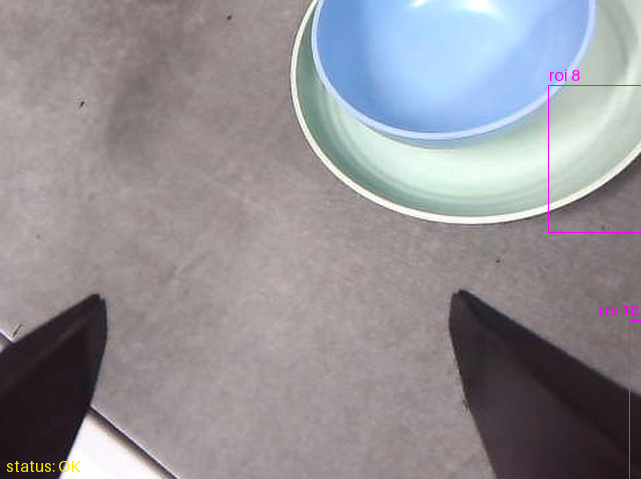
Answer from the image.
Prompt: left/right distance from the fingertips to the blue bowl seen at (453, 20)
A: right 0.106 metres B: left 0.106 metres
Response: A

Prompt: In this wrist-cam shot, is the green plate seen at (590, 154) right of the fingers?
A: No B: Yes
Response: B

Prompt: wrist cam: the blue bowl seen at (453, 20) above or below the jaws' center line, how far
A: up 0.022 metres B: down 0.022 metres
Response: A

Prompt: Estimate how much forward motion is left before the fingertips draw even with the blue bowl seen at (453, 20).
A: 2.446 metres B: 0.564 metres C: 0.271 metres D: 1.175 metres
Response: C

